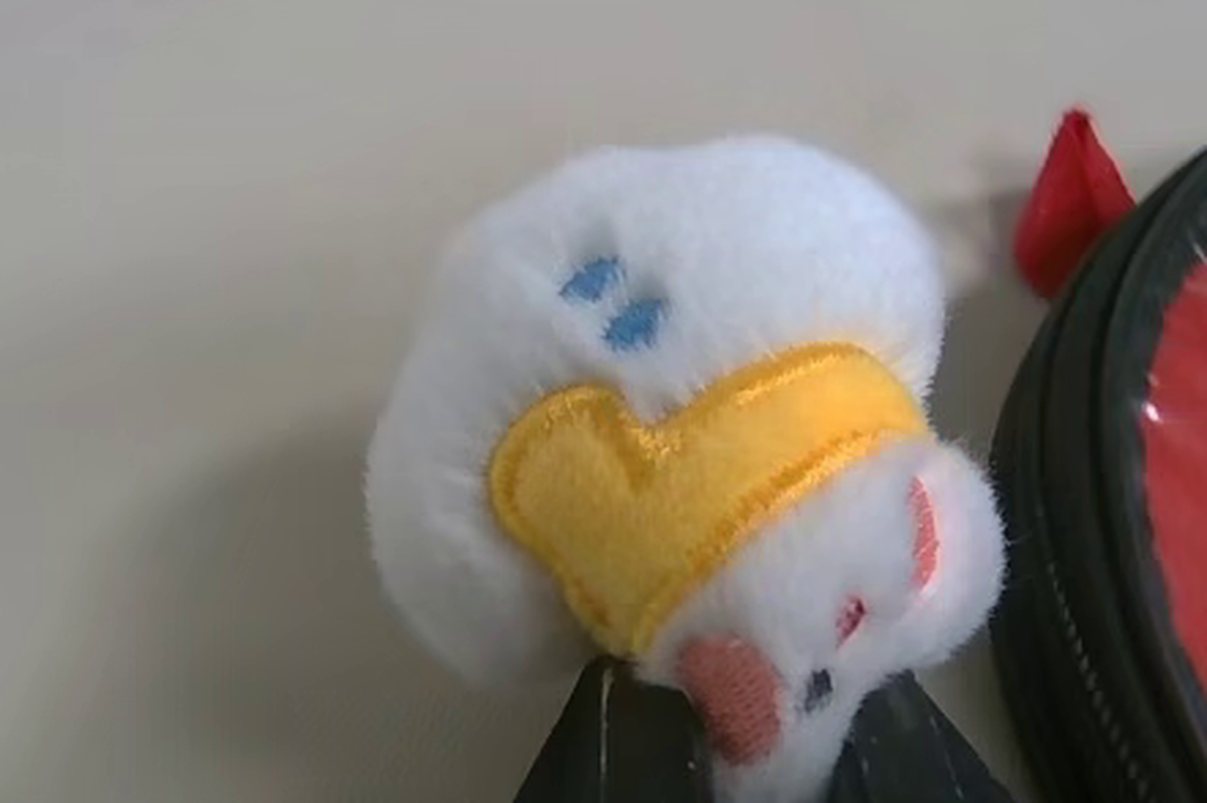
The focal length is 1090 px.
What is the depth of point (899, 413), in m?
0.081
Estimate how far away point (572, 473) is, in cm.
8.0
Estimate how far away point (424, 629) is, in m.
0.089
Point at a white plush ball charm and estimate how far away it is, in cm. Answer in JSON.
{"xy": [681, 452], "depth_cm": 7.6}
